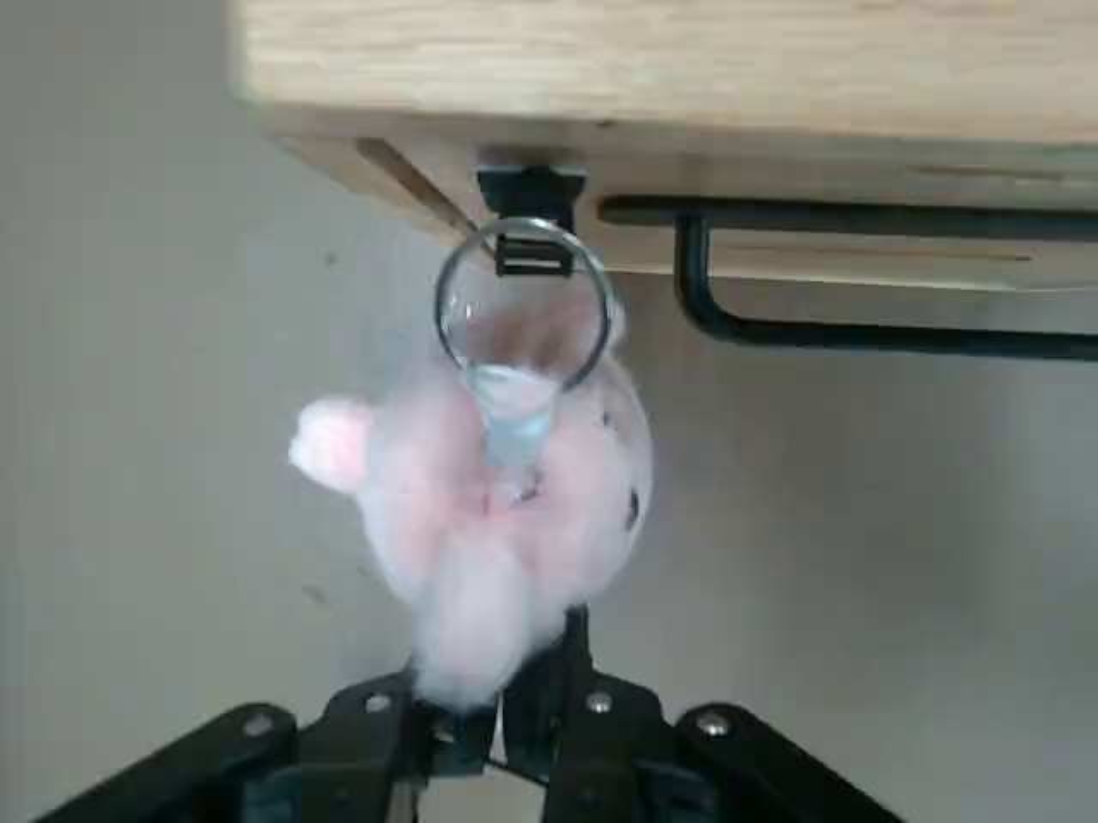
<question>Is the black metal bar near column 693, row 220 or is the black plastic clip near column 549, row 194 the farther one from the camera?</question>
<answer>The black metal bar</answer>
